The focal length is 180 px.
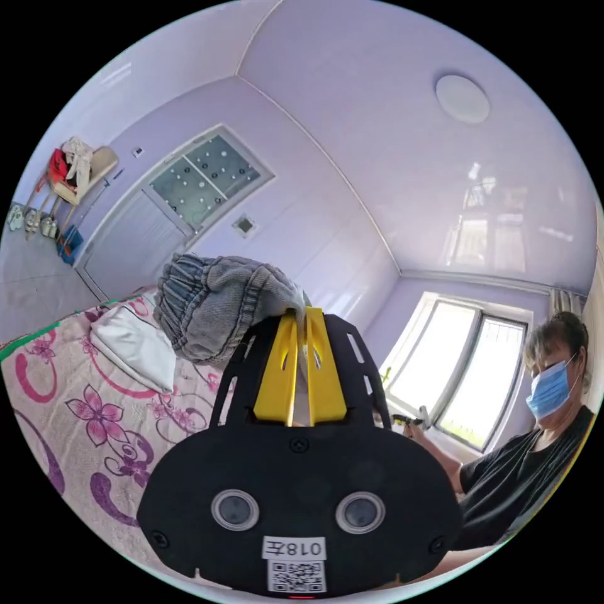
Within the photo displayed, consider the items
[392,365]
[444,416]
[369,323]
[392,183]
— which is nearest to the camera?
[444,416]

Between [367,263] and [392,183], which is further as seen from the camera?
[367,263]

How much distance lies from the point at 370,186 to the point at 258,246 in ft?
7.434

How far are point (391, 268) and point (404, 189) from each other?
183.5 centimetres

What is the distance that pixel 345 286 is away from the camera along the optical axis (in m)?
3.157

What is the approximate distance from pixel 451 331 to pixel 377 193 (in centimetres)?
276.5

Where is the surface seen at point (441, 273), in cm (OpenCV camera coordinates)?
(278.9, -67.8, 287.3)

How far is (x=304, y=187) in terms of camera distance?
253.7 centimetres

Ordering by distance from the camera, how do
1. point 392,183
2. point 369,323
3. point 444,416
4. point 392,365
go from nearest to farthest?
1. point 444,416
2. point 392,183
3. point 392,365
4. point 369,323

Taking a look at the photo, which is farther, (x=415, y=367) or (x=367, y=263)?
(x=367, y=263)

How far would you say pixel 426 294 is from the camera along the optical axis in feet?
10.143

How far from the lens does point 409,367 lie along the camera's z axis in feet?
8.572

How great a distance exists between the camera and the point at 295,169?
2.415 m

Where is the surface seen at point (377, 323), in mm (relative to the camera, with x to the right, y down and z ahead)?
(1562, 349, 3542)

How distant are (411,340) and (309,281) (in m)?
2.174

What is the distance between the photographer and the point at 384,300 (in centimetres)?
371.5

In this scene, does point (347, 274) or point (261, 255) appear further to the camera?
point (347, 274)

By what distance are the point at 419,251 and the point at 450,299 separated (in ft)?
3.612

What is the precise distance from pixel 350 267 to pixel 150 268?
3183 millimetres

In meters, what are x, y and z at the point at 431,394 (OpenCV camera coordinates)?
(1.960, 1.342, 2.082)

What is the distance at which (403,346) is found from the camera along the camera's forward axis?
2934 mm

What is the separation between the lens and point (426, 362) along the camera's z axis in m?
2.449

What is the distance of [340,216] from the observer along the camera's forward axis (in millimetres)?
2909
